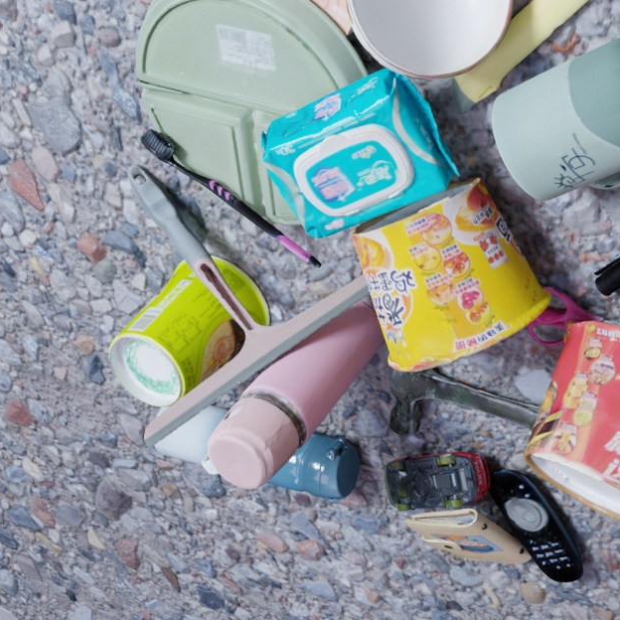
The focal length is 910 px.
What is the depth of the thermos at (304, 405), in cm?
77.8
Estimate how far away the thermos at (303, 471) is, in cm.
94.2
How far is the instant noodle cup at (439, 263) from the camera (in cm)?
70.1
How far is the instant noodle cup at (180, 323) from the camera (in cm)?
85.3
